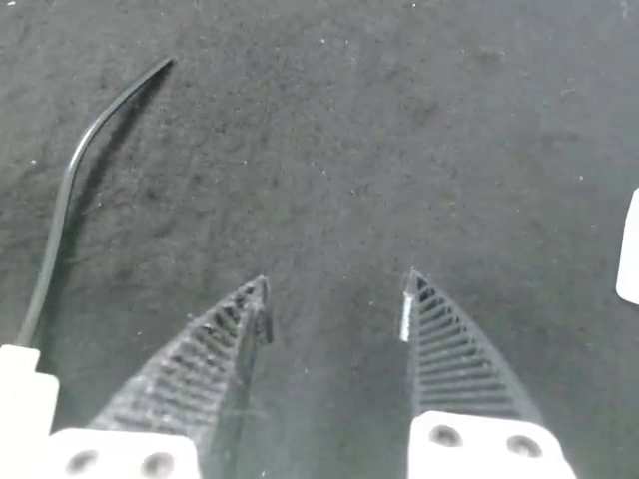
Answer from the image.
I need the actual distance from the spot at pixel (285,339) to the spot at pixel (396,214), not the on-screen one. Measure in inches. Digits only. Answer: 2.6
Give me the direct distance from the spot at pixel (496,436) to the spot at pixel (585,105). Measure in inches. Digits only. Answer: 6.9
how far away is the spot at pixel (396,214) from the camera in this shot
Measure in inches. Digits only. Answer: 7.1
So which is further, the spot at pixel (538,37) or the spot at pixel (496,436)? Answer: spot at pixel (538,37)
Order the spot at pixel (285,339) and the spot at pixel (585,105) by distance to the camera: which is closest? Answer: spot at pixel (285,339)
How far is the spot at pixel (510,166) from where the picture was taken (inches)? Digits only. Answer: 7.4
